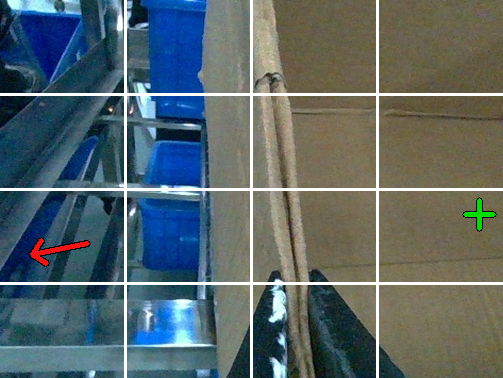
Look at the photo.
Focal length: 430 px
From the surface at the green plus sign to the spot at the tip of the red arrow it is 44.1 cm.
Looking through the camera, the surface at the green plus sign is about 35.0 cm away.
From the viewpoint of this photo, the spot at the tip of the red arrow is 46.7 cm away.
